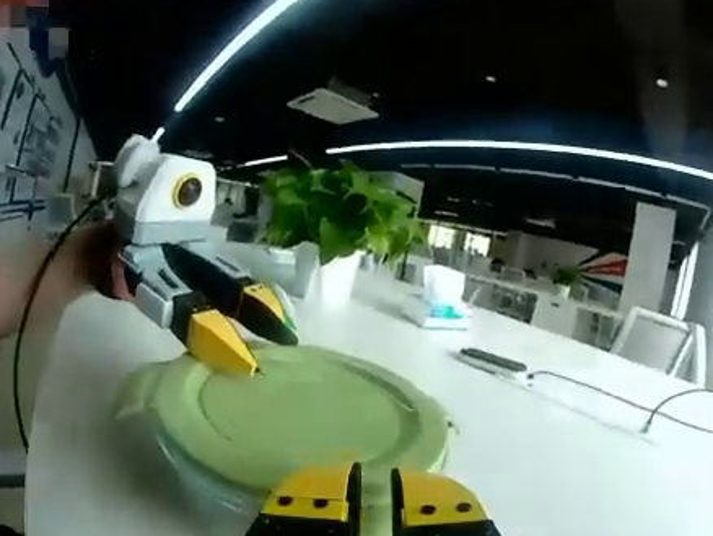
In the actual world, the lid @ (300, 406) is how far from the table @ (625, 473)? 33.6 centimeters.
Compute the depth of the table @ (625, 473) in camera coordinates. 22.5 centimeters.
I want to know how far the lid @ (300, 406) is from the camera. 18.3 centimeters.
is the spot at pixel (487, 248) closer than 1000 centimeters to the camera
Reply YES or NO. YES.
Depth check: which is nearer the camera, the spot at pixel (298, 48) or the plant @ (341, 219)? The plant @ (341, 219).
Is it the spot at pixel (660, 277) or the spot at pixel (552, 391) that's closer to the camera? The spot at pixel (552, 391).
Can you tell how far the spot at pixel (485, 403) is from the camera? 37.9 centimeters.
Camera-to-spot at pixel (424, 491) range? 8.1 centimeters.
